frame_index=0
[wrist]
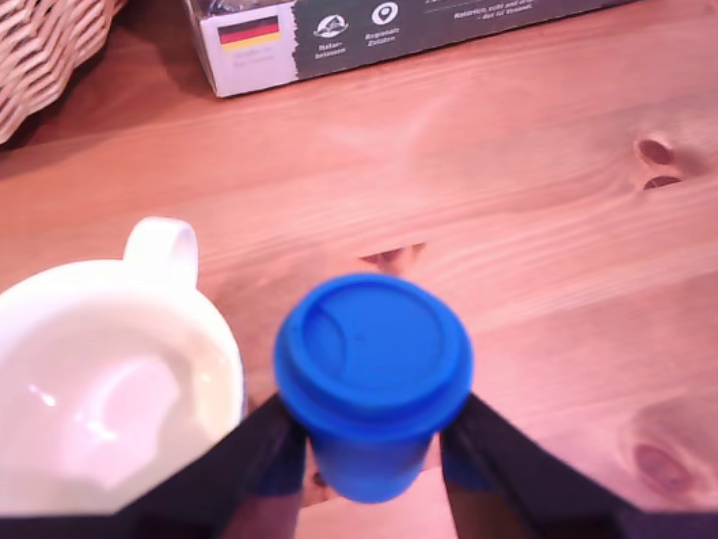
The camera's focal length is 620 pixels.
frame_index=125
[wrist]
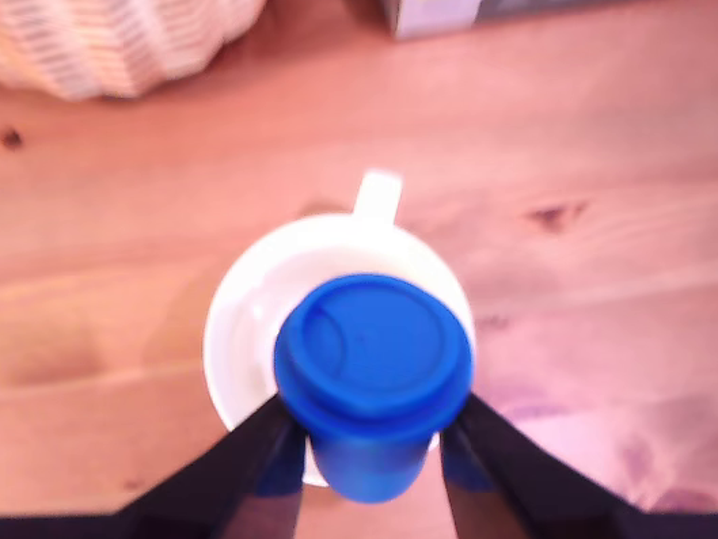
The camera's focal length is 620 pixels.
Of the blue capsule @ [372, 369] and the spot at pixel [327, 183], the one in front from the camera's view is the blue capsule @ [372, 369].
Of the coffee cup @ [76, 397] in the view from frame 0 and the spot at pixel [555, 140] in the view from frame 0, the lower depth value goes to the coffee cup @ [76, 397] in the view from frame 0.
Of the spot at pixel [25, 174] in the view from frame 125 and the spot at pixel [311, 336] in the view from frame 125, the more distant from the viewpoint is the spot at pixel [25, 174] in the view from frame 125.
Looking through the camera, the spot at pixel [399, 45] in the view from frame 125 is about 30.5 cm away.
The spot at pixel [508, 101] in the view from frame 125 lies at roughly 30.1 cm from the camera.
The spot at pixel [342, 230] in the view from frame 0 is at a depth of 27.6 cm.
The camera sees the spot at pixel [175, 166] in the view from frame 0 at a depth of 28.3 cm.
